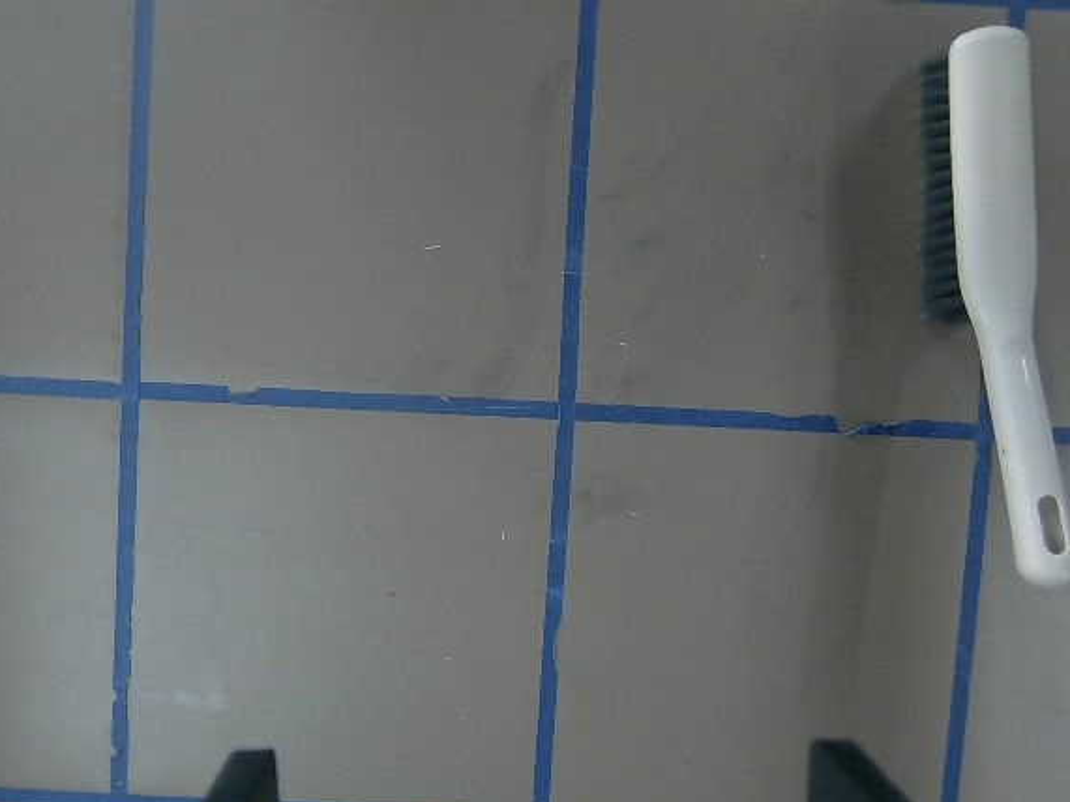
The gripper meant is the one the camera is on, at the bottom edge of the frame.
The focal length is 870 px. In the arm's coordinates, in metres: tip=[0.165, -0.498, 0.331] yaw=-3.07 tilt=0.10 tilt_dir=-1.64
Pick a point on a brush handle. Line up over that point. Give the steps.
Brush handle: pixel (1029, 469)
Spot straight below the gripper: (493, 553)
Offset right in the image ≈ 0.257 m
Offset up in the image ≈ 0.044 m
Image right, in the arm's axes = (cos(yaw), sin(yaw)) = (cos(-3.07), sin(-3.07)) = (-0.997, -0.072)
Image up, in the arm's axes = (-sin(yaw), cos(yaw)) = (0.072, -0.997)
Move = offset right · image right + offset up · image up = 0.257 · (-0.997, -0.072) + 0.044 · (0.072, -0.997) = (-0.253, -0.062) m
Target = tip + move = (0.165, -0.498) + (-0.253, -0.062) = (-0.088, -0.560) m
Distance to move = √((-0.253)² + (-0.062)²) = 0.260 m
Lined up already (within 0.02 m)? 0.260 ≥ 0.02, so no
